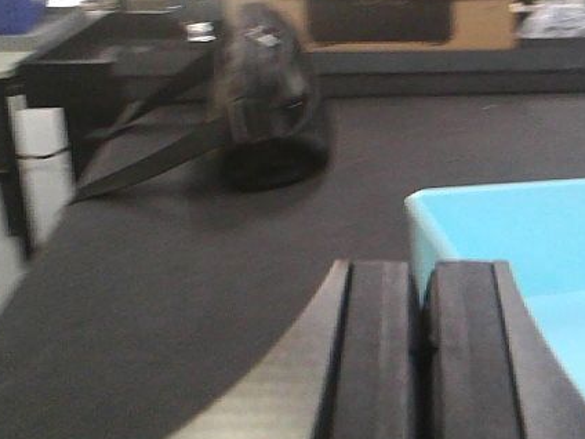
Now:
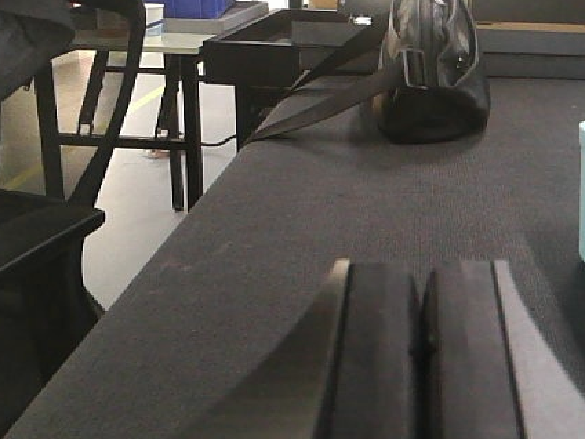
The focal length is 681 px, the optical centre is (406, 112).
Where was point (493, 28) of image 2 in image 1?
[332, 50]
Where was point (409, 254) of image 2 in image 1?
[249, 340]
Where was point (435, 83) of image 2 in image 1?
[268, 134]
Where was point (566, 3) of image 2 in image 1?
[403, 21]
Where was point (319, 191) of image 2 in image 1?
[154, 265]
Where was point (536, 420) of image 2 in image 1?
on the gripper
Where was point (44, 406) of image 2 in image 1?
out of view
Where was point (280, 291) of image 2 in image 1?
[111, 411]
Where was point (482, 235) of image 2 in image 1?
hidden
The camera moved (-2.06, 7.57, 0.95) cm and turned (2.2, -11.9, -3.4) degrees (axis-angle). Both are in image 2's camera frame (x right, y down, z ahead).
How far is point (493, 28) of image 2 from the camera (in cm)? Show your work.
Match in image 1: (332, 50)
Lens distortion: small
Without the rotation = (332, 50) rotated by (-2.2, 11.9, 3.4) degrees = (477, 76)
Parallax in y = 76 - 28 = 48 px
Pixels from centre = 76 - 112 = -36 px
Depth = (focal length * move down - pixels from centre * move ahead) / parallax = (681 * 7.57 - (-36) * 0.95) / 48 = (5155.17 - (-34.2)) / 48 = 5189.37 / 48 = 108.1 cm
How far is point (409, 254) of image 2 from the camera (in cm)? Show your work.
Match in image 1: (249, 340)
Lens distortion: small
Without the rotation = (249, 340) rotated by (-2.2, 11.9, 3.4) degrees = (378, 357)
Parallax in y = 357 - 254 = 103 px
Pixels from centre = 357 - 112 = 245 px
Depth = (focal length * move down - pixels from centre * move ahead) / parallax = (681 * 7.57 - 245 * 0.95) / 103 = (5155.17 - 232.75) / 103 = 4922.42 / 103 = 47.8 cm
